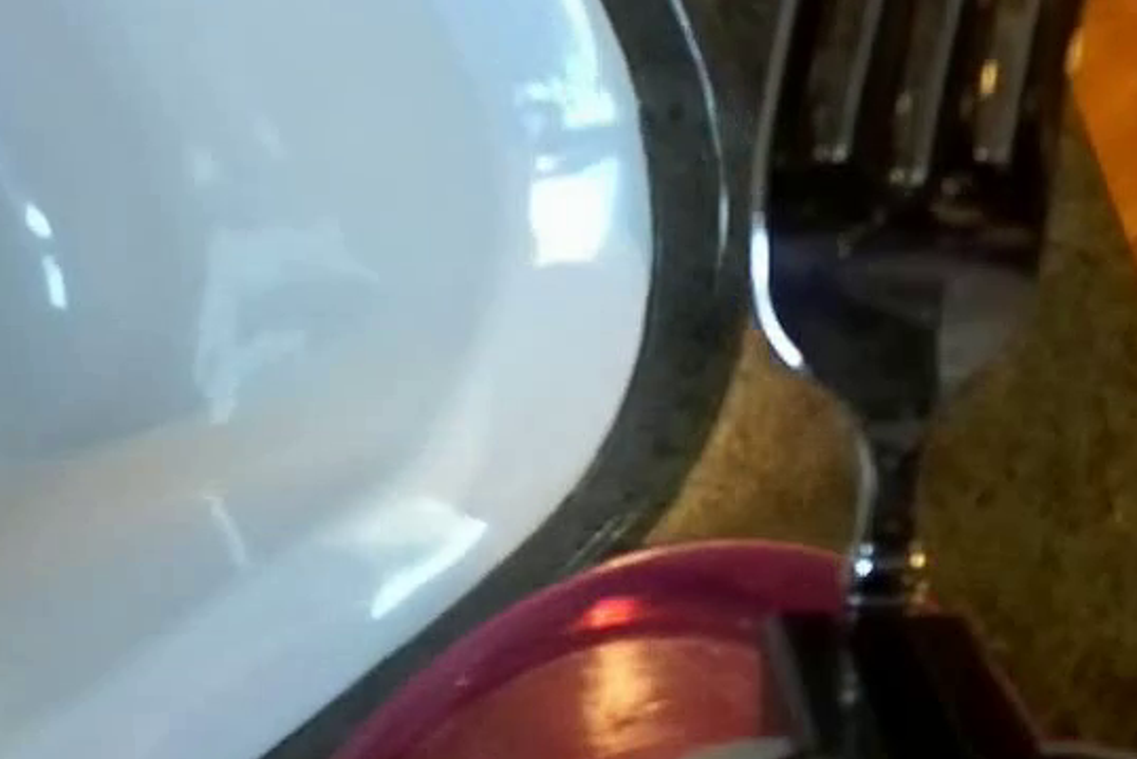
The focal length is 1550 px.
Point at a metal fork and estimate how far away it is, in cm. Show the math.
Pixel: (909, 123)
Opposite edges: (758, 153), (1048, 212)
Size in pixels = √((1048 − 758)² + (212 − 153)²) = 296 px
True size ≈ 3.0 cm
Distance from the camera = focal length × true size / size in pixels = 1550 × 3.0 / 296 = 15.7 cm
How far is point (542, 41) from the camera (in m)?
0.275
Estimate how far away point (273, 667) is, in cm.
25.3
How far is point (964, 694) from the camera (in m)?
0.147
